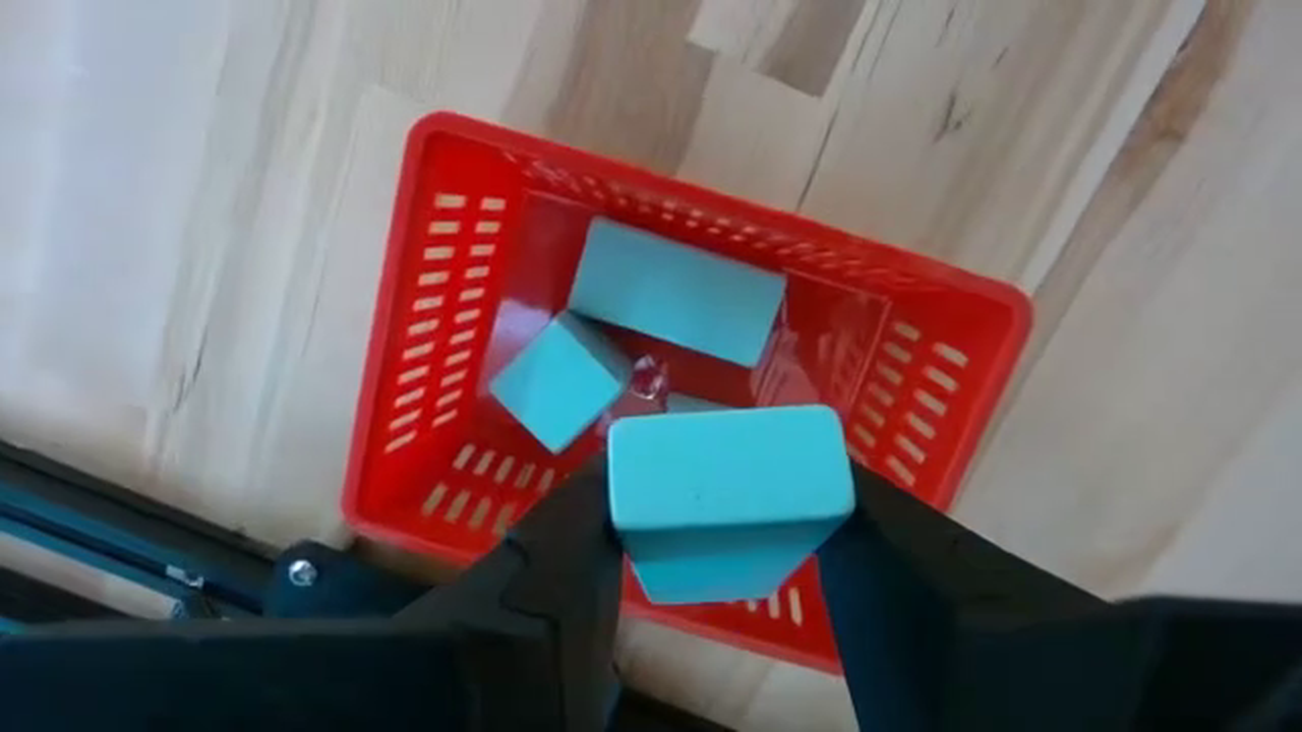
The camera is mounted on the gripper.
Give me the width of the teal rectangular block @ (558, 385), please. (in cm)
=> I'd say 3.5 centimetres.
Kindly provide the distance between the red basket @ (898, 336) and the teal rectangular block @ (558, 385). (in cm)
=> ~10.5 centimetres
